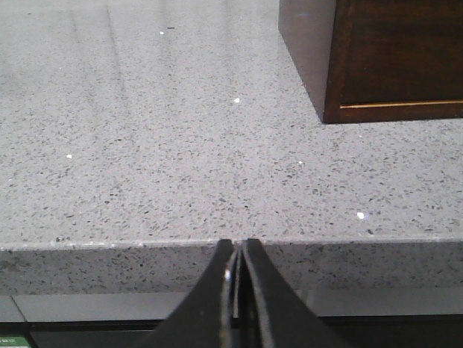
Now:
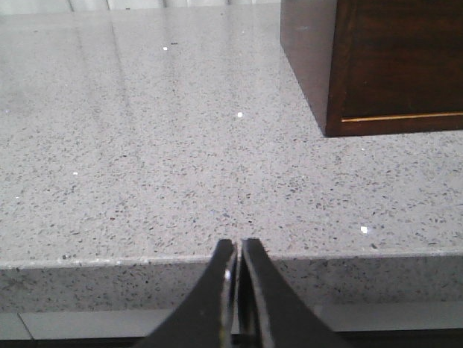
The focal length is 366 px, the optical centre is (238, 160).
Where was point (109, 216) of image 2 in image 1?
[104, 200]
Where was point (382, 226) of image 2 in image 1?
[379, 212]
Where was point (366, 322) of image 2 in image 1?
[360, 308]
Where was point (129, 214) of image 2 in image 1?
[124, 198]
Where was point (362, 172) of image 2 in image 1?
[360, 159]
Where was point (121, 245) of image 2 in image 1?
[115, 228]
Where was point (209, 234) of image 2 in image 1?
[205, 218]
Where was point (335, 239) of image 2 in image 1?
[331, 224]
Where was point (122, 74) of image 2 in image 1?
[117, 58]
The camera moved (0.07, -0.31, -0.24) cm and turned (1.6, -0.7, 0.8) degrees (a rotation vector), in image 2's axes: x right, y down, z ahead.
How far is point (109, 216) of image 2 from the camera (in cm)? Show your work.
In image 1: (104, 200)
Lens distortion: small
With the camera's turn undone = (104, 200) rotated by (-1.6, 0.7, -0.8) degrees = (109, 212)
Parallax in y = 212 - 216 = -4 px, too small to triangulate
Depth by eye ~ 21.7 cm
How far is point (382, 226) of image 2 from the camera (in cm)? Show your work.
In image 1: (379, 212)
Lens distortion: small
With the camera's turn undone = (379, 212) rotated by (-1.6, 0.7, -0.8) degrees = (386, 221)
Parallax in y = 221 - 226 = -5 px, too small to triangulate
Depth by eye ~ 19.7 cm
